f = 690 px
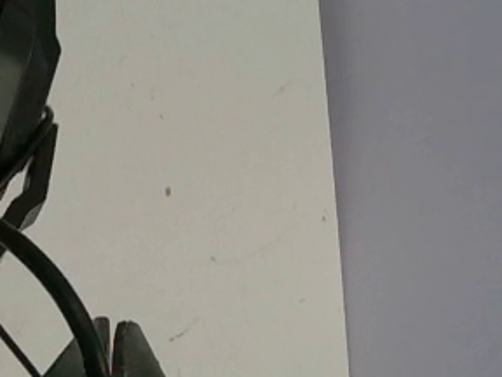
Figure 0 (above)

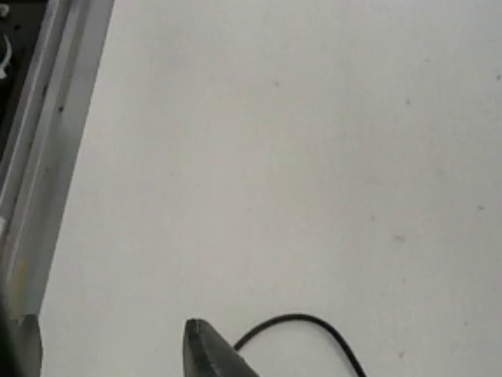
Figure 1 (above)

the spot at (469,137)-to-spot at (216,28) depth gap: 9.8cm
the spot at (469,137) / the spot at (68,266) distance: 24.4cm
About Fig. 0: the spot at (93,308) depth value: 45.9cm
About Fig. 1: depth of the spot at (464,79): 44.1cm
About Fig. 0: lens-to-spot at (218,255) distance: 55.8cm
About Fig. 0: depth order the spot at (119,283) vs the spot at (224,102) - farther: the spot at (224,102)
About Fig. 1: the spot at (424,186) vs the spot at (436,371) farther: the spot at (424,186)
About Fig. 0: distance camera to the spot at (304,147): 64.5cm
